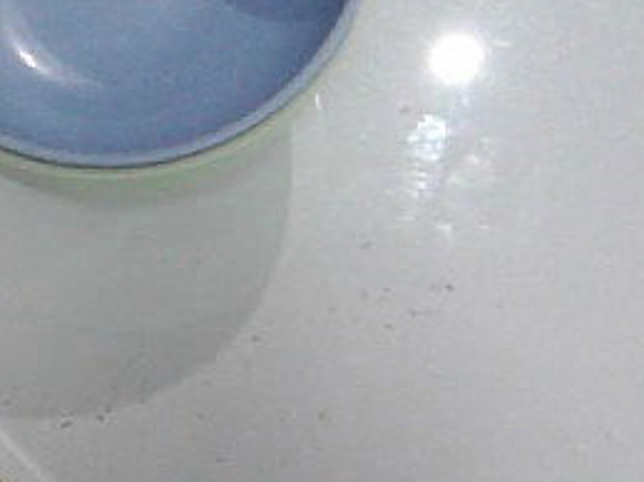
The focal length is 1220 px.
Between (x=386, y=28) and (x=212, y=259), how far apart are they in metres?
0.094

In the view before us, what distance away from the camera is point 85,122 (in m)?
0.339

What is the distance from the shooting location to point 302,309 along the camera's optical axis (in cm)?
34.9

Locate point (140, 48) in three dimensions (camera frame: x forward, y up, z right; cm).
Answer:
(35.4, 5.6, -5.2)

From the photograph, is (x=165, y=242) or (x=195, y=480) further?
(x=165, y=242)

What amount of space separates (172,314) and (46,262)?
0.040m

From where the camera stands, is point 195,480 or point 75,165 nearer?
point 75,165

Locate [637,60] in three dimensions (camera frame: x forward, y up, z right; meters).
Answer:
(0.392, 0.054, 0.095)

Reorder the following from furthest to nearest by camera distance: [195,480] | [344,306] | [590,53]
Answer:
1. [590,53]
2. [344,306]
3. [195,480]

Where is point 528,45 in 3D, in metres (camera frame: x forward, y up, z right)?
(0.390, 0.059, 0.062)

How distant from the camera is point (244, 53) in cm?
34.8

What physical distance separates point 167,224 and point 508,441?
11.3cm

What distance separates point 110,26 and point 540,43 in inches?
5.21

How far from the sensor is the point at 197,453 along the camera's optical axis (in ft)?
1.080

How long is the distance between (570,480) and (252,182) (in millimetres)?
123

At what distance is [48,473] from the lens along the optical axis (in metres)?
0.323

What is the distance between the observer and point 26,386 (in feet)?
1.084

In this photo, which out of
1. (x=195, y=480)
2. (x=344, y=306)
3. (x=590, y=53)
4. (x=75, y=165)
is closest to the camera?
(x=75, y=165)

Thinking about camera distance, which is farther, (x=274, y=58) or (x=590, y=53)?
(x=590, y=53)

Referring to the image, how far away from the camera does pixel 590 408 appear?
1.139 feet

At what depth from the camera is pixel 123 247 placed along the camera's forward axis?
34.9 centimetres

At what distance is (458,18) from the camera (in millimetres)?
392
